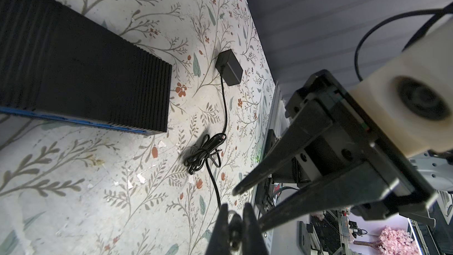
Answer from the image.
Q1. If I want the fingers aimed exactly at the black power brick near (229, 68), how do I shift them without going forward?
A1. 6 millimeters to the left, 1 millimeter up

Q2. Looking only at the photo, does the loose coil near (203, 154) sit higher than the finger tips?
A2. yes

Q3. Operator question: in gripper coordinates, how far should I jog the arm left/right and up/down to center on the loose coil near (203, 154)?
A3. 39 millimeters to the left, then 74 millimeters down

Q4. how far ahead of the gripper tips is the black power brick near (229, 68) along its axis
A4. approx. 249 millimeters

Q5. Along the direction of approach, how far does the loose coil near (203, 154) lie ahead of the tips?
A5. approx. 134 millimeters

